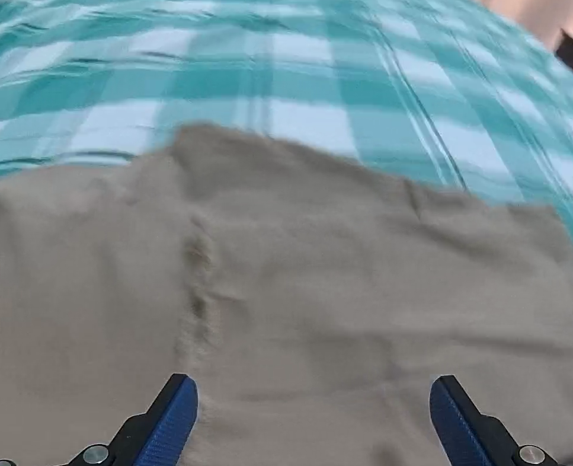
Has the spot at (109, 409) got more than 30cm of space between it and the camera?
No
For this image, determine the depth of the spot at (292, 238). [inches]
Around 9.0in
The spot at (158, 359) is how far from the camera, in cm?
Around 16.4cm
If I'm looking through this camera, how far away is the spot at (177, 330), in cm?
Around 17.6cm
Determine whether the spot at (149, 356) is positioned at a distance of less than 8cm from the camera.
No
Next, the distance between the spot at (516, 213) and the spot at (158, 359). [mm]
Around 283mm
